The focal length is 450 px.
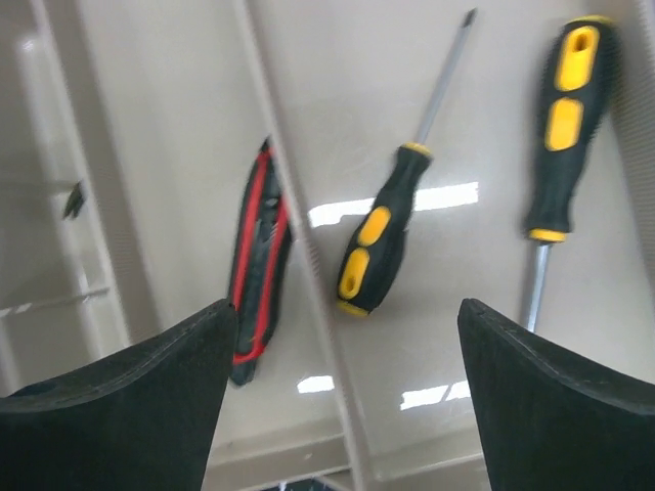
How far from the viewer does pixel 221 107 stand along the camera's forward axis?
287mm

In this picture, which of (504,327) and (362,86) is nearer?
(504,327)

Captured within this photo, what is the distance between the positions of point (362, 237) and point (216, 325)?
101 millimetres

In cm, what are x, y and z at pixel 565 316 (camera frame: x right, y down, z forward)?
(12.1, 3.6, 21.8)

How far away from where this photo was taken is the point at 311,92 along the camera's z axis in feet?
0.721

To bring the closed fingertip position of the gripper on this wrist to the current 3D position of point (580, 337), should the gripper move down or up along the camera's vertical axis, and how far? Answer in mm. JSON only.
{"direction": "down", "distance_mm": 26}

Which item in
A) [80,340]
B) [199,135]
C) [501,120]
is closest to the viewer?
[501,120]

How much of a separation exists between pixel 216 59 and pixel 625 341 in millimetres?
286

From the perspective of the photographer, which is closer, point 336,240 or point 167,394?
point 167,394

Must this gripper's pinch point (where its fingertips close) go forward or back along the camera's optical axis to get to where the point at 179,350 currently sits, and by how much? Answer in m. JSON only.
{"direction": "back", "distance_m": 0.048}

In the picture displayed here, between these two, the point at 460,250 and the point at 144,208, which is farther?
the point at 144,208

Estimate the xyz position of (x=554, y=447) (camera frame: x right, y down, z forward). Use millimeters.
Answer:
(41, 36, 76)

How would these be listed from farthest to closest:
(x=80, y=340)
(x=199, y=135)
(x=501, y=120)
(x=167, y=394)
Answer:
(x=199, y=135) → (x=80, y=340) → (x=501, y=120) → (x=167, y=394)

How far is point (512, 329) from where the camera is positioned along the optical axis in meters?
0.107

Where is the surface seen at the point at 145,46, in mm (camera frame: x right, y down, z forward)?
(-115, -127, 289)

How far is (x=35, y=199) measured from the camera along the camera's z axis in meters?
0.259

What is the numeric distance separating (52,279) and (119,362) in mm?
198

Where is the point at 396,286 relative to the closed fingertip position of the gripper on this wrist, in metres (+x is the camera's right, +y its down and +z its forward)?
(0.028, 0.000, 0.073)

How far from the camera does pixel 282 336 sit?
0.288m

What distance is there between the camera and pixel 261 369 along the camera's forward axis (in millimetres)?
290

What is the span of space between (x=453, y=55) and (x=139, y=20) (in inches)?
7.92

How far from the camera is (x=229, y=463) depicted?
27.9 centimetres

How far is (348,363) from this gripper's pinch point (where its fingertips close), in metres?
0.082

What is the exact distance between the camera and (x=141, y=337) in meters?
0.274

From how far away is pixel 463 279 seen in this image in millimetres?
220

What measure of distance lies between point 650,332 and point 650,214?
61 millimetres

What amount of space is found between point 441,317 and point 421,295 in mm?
16
